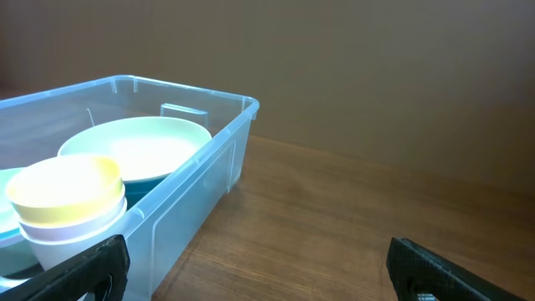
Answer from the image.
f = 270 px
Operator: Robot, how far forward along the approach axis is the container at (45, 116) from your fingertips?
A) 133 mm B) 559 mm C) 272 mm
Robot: C)
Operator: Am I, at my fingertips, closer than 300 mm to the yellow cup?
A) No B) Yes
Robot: B)
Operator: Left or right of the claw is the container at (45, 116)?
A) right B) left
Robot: B)
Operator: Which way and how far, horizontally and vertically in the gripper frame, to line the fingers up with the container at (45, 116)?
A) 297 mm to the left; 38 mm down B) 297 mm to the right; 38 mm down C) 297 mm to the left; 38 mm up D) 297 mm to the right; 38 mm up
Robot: A)
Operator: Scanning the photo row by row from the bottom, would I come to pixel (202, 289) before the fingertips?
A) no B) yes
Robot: B)
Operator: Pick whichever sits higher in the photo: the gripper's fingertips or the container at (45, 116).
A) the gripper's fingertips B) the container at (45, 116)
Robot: B)
